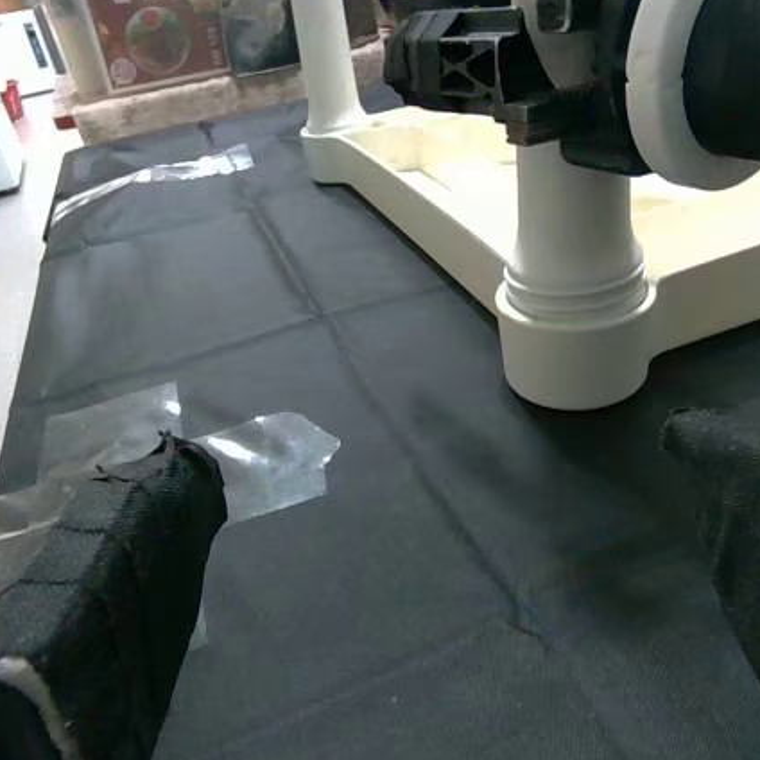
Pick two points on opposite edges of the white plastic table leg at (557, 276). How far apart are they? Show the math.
Physical span: about 5.0 cm
Endpoints: (504, 276), (647, 276)
Span in the image = 647 - 504 = 143 px
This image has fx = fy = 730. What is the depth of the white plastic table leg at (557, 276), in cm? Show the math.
Depth = focal length * physical span / span in the image = 730 * 5.0 / 143 = 25.5 cm
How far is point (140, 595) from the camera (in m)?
0.076
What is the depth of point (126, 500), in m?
0.079
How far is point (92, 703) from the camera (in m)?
0.067
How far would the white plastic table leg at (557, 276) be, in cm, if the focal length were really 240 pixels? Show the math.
Depth = focal length * physical span / span in the image = 240 * 5.0 / 143 = 8.4 cm
